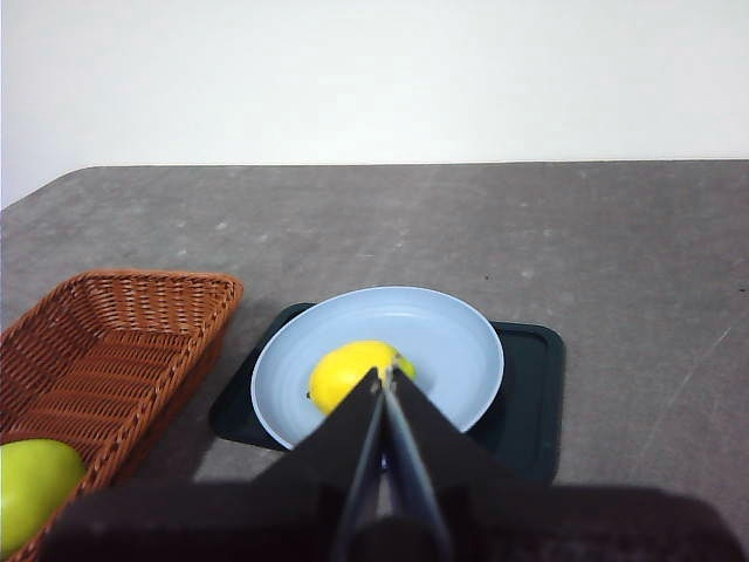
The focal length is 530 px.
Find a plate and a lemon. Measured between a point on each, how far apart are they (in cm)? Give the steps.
Plate: pixel (446, 334), depth ≈ 45.0 cm
Lemon: pixel (346, 372), depth ≈ 37.1 cm
Gap across the image ≈ 8.2 cm
Depth gap = 45.0 - 37.1 = 7.9 cm
Total distance = sqrt(gap across the image^2 + depth gap^2) = sqrt(8.2^2 + 7.9^2) = 11.4 cm
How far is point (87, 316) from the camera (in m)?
0.508
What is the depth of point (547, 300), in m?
0.495
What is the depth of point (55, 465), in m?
0.330
